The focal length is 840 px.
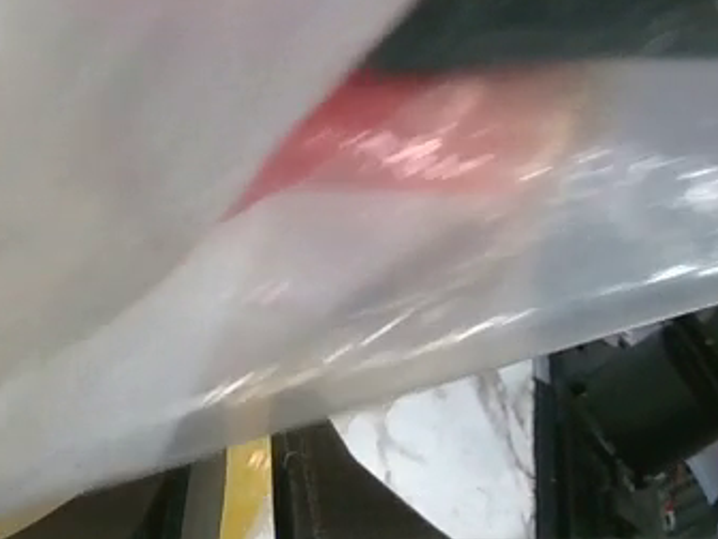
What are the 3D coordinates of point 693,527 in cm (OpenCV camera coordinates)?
(17.4, 13.5, 44.7)

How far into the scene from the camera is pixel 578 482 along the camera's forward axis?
403 millimetres

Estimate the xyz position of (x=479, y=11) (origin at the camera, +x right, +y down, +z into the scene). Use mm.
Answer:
(13, -28, 94)

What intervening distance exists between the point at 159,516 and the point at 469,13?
0.064 meters

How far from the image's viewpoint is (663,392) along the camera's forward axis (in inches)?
16.38

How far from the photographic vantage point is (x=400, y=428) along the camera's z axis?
35.4 centimetres

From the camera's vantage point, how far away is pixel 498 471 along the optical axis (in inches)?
15.04

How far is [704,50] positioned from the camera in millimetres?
97

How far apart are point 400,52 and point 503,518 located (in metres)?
0.304

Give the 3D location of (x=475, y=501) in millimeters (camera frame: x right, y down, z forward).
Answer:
(49, 99, 357)

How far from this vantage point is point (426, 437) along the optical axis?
1.188 feet

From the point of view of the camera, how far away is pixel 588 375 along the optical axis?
1.511 ft

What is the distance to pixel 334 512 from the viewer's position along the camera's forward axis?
8.8cm

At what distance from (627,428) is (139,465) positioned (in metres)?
0.372

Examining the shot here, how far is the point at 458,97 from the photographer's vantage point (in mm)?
97
